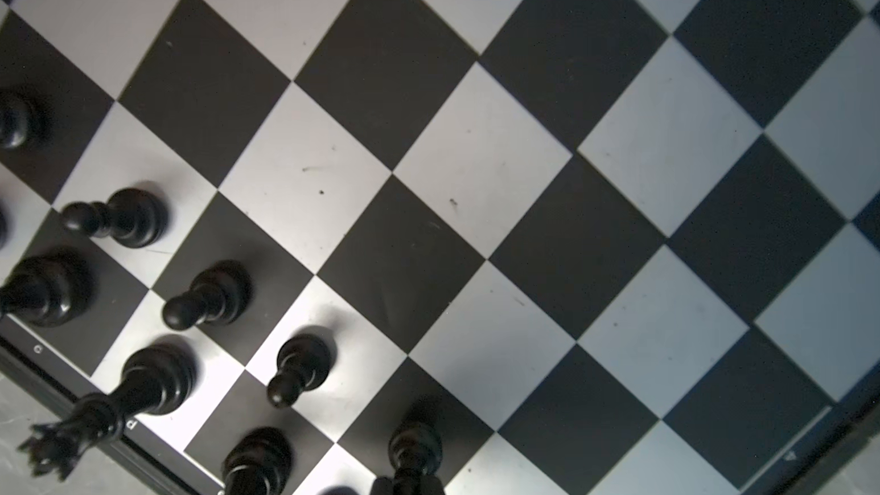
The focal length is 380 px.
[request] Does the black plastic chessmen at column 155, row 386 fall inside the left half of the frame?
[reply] Yes
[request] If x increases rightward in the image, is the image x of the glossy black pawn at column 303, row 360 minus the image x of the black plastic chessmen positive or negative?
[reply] Positive
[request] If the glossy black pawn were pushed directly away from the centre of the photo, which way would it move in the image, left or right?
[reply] Left
